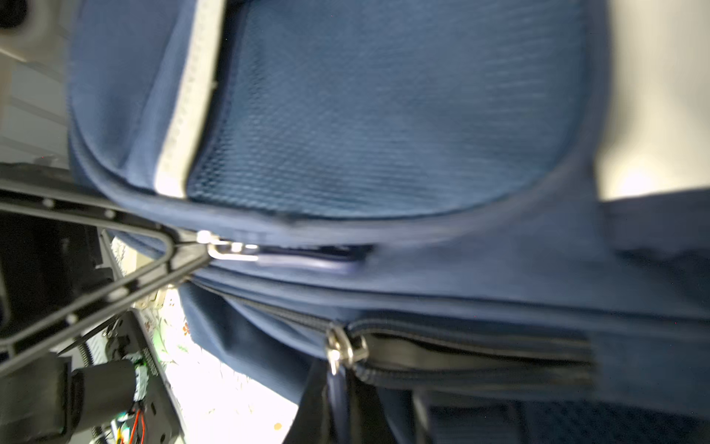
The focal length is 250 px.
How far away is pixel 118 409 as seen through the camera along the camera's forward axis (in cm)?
29.4

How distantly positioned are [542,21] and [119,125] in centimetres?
10.6

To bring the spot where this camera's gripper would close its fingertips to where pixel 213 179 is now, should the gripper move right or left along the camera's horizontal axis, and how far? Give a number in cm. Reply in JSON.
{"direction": "left", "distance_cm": 3.2}

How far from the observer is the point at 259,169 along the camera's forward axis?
6.1 cm

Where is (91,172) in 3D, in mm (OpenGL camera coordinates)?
(-68, 11, -67)

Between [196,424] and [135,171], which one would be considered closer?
[135,171]

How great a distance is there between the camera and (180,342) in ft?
1.027

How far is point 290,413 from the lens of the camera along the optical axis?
0.730 ft

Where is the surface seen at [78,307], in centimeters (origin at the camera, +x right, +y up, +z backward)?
(-8.0, -2.6, -7.5)

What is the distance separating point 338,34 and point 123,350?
475mm

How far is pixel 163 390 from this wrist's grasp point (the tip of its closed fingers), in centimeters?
33.4

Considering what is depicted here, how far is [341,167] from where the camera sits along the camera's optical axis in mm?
56

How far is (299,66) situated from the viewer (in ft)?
0.206

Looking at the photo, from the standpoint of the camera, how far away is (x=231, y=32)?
68 mm

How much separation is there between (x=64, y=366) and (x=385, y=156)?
0.404 m

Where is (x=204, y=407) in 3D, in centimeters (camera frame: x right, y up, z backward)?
(-15.1, -19.5, -27.2)

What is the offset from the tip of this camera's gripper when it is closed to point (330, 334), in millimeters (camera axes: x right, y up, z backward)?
(-3, 17, 19)

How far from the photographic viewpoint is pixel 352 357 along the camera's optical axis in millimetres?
73

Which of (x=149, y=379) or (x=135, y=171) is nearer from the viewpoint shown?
(x=135, y=171)

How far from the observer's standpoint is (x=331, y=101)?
0.193 ft

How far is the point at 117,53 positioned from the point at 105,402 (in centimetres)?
37.6

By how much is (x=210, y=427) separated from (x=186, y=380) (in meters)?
0.061

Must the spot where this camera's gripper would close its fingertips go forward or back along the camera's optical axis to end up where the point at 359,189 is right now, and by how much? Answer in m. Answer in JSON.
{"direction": "back", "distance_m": 0.040}

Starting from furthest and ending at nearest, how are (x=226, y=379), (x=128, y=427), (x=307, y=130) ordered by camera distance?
1. (x=128, y=427)
2. (x=226, y=379)
3. (x=307, y=130)

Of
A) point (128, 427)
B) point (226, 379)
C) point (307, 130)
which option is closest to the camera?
point (307, 130)

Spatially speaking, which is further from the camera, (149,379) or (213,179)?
(149,379)
